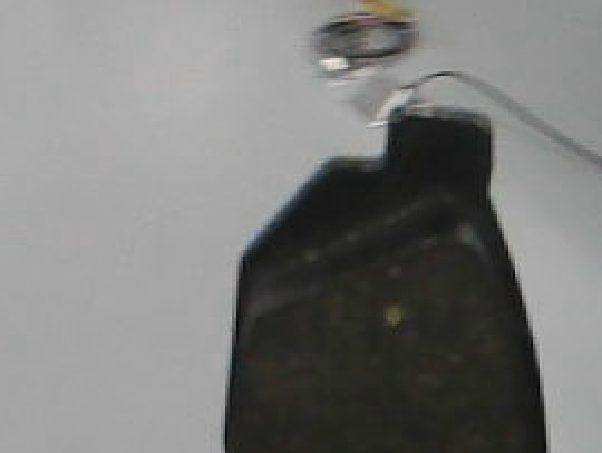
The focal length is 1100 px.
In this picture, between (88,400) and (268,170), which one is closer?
(88,400)

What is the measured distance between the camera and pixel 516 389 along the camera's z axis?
0.377ft

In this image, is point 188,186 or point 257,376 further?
point 188,186

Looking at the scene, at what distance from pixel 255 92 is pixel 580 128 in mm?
592

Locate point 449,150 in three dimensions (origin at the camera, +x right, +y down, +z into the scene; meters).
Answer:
(0.016, -0.008, 0.122)

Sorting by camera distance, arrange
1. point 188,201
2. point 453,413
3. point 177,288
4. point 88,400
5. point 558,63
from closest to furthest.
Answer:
point 453,413, point 88,400, point 177,288, point 188,201, point 558,63

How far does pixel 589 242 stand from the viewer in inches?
65.42

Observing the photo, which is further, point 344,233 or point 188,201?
point 188,201

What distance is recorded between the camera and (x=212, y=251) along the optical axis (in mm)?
1696

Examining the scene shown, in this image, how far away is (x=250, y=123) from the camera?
1960mm

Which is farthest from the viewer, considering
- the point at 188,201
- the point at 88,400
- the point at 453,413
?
the point at 188,201

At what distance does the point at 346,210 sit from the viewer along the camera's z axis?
122 mm

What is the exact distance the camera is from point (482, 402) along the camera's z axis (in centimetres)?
11.5

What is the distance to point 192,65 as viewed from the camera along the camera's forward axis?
212.1 cm

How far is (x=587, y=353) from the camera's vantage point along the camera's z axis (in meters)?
1.48

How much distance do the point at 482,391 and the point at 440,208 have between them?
0.02 metres

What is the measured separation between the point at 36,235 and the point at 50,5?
2.436 feet

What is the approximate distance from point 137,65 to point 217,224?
20.45 inches

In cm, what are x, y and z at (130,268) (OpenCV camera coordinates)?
(-25.5, 6.5, 167.4)

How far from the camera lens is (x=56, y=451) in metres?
1.41

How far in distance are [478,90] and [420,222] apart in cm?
193.0

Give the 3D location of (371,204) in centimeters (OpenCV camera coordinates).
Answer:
(0.8, -0.2, 12.2)

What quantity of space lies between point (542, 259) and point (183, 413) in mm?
586
